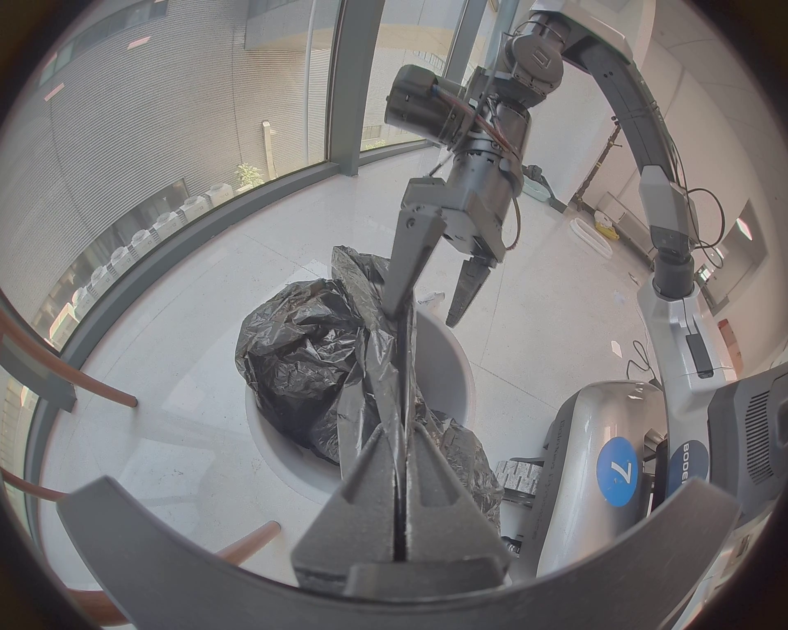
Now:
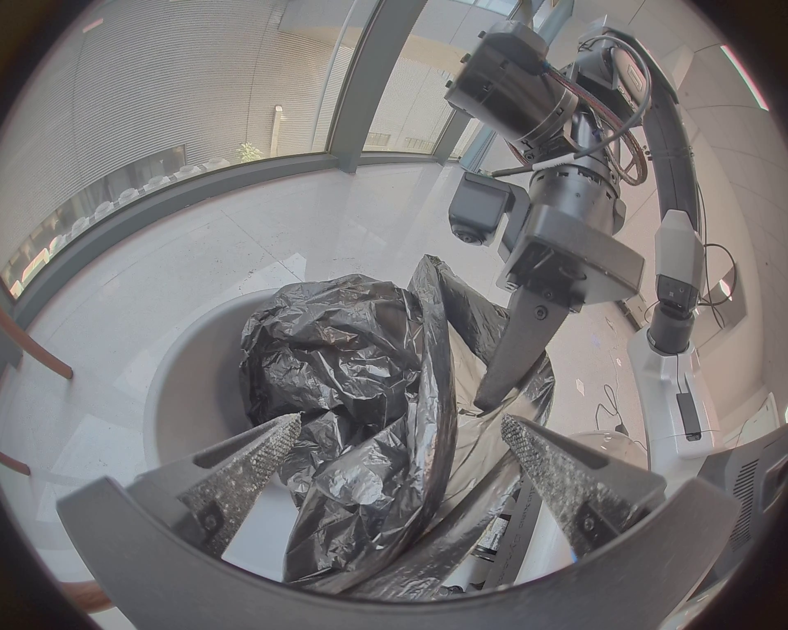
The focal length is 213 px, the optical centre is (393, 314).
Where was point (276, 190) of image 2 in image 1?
[289, 206]
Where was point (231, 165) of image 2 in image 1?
[238, 193]
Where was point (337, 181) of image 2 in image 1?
[343, 186]
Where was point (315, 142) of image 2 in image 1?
[311, 150]
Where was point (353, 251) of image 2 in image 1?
[371, 249]
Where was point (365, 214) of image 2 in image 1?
[376, 212]
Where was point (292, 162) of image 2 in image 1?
[297, 177]
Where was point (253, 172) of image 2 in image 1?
[264, 194]
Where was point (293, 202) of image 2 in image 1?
[308, 215]
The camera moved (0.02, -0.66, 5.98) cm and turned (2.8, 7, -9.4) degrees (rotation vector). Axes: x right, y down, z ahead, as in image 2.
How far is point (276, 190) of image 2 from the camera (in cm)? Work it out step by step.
Same point in image 1: (289, 206)
Lens distortion: too large to triangulate
Depth: about 65.0 cm
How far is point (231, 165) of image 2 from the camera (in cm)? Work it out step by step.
Same point in image 1: (238, 193)
Lens distortion: too large to triangulate
Depth: about 56.2 cm
